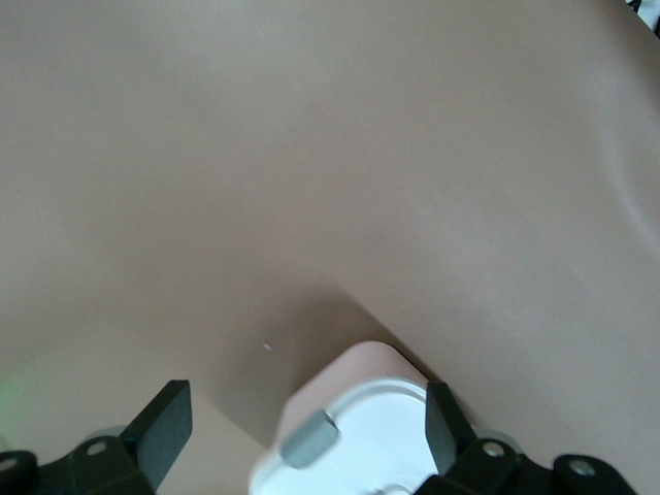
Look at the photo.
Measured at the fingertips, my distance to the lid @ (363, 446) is 0.274 m.
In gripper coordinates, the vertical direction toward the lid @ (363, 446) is down.
